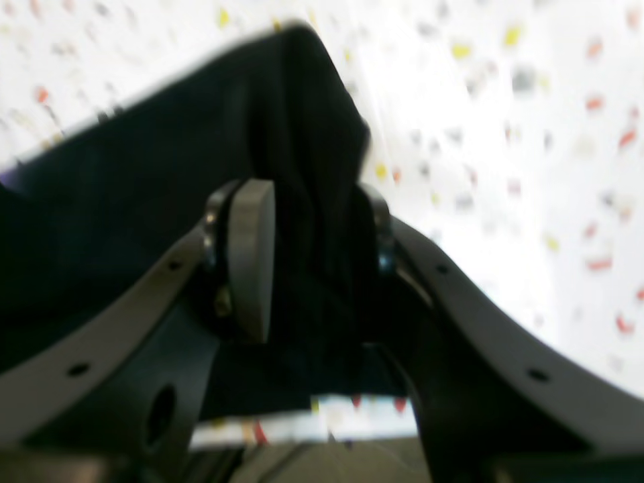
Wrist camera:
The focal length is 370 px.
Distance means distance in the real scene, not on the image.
distance from point (188,119) to point (79,133) is roughly 3.9 inches
From where the picture was taken, point (548,184) is about 8.0 inches away.
In this image, the depth of point (490,26) is roughly 7.7 inches.
Point (79,133) is farther from the camera than point (465,96) by 1.6 inches.
